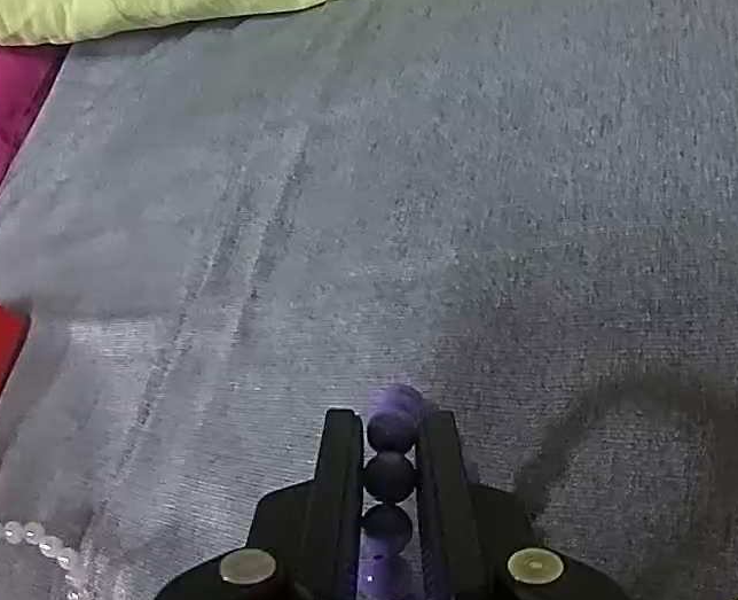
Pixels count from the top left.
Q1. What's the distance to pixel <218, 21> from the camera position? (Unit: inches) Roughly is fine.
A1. Approx. 18 in

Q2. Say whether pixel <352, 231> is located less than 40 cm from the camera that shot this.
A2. Yes

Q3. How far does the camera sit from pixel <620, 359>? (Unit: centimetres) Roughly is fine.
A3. Approx. 17 cm

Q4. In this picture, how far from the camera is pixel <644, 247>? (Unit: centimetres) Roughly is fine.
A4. Approx. 18 cm

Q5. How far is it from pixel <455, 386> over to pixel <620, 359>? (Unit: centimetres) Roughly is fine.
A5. Approx. 5 cm

